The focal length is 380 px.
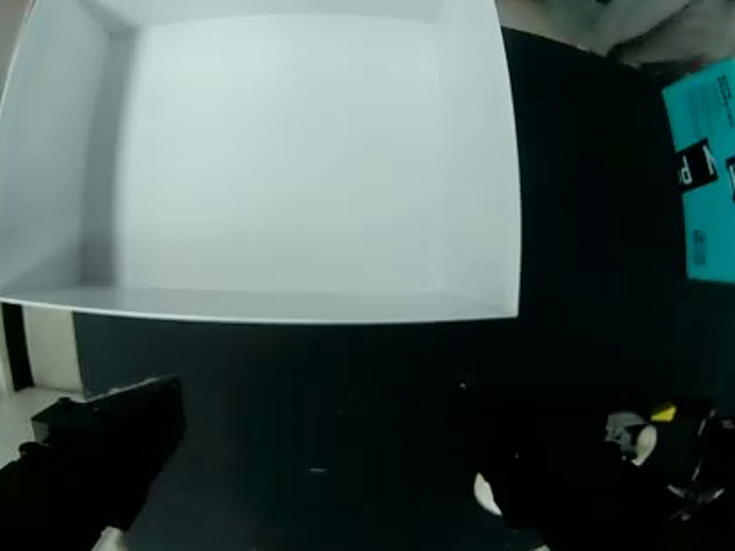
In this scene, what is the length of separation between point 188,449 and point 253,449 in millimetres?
72

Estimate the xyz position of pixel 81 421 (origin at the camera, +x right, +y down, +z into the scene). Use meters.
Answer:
(-0.059, 0.033, 0.059)

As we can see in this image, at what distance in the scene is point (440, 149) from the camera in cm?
35.2

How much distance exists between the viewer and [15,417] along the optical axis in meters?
0.724

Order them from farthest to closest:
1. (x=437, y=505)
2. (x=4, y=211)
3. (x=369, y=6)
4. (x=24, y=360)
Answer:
(x=24, y=360)
(x=437, y=505)
(x=369, y=6)
(x=4, y=211)

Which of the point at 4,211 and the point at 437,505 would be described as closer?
the point at 4,211

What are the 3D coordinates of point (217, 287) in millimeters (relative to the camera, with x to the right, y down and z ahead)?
(-139, 12, 334)

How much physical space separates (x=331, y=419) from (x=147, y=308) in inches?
8.51

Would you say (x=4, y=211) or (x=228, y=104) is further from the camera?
(x=228, y=104)

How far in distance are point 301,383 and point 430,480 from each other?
0.611 ft

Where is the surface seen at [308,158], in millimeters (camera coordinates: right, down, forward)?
(-53, -108, 336)

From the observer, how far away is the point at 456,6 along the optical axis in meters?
0.269

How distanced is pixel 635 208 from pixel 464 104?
0.290m

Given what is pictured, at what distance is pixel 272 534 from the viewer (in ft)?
1.178

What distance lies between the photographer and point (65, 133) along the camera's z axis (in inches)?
10.31

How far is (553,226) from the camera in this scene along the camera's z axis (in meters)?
0.375

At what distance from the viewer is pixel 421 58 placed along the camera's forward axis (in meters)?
0.342

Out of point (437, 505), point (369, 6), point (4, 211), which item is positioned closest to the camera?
point (4, 211)

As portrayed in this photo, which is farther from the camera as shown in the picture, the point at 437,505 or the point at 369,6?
the point at 437,505

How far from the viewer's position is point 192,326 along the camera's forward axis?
0.334 metres

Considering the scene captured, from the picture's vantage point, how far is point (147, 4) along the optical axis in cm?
26.3

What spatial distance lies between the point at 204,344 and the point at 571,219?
407 mm

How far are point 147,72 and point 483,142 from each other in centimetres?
33.9
